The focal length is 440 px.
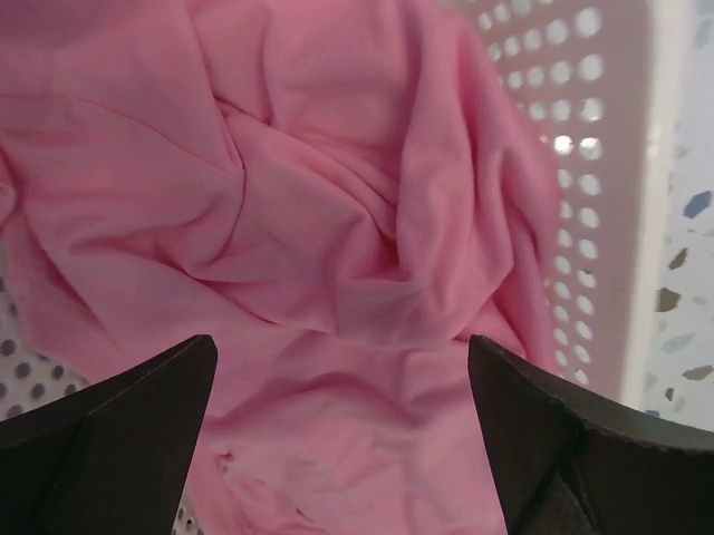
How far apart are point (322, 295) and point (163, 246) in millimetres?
70

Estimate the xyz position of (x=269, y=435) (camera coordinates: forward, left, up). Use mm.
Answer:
(214, 47, -81)

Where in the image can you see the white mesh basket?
[580, 167]

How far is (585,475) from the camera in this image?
0.072 metres

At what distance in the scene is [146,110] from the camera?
6.21 inches

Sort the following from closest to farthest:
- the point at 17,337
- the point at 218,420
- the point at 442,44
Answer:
the point at 442,44 → the point at 17,337 → the point at 218,420

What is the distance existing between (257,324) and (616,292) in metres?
0.144

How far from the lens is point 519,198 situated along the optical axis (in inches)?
6.16

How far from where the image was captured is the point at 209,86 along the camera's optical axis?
157 millimetres

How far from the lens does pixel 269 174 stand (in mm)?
170

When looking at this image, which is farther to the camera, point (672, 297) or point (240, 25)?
point (672, 297)

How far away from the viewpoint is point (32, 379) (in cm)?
17.5

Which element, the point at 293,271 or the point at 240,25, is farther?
the point at 293,271

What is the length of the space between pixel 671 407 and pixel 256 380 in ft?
0.910

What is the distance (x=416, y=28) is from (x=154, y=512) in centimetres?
16.2

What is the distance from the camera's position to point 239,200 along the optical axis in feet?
0.569

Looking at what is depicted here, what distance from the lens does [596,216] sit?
0.456 ft

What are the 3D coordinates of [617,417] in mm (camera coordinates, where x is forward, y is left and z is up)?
(79, -46, -27)
